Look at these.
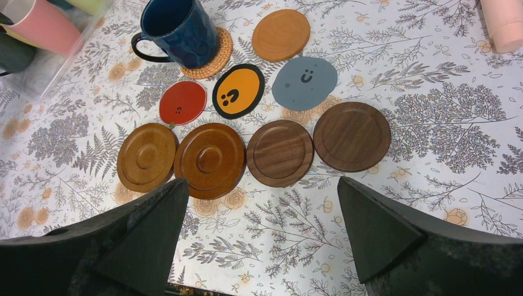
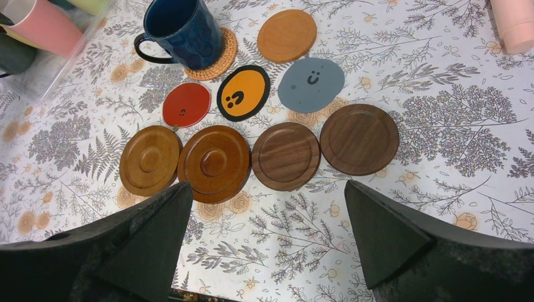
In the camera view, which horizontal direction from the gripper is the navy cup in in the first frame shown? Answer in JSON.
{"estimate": "left"}
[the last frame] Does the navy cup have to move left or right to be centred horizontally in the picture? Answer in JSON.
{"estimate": "right"}
